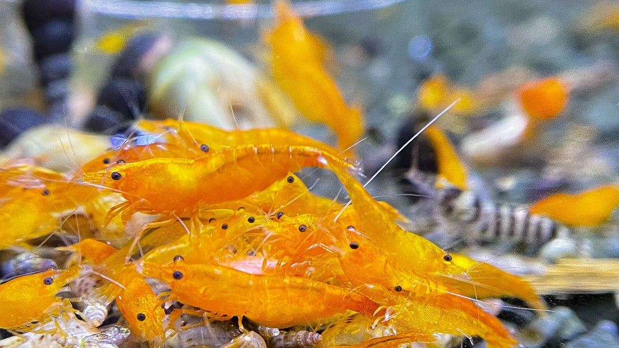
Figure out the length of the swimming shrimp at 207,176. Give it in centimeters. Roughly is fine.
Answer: 2 centimeters
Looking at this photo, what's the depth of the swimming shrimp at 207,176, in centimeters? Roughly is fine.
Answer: 5 centimeters
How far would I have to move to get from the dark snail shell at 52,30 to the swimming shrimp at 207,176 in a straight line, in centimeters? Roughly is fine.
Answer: 6 centimeters
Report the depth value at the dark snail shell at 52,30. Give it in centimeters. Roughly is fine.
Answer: 9 centimeters
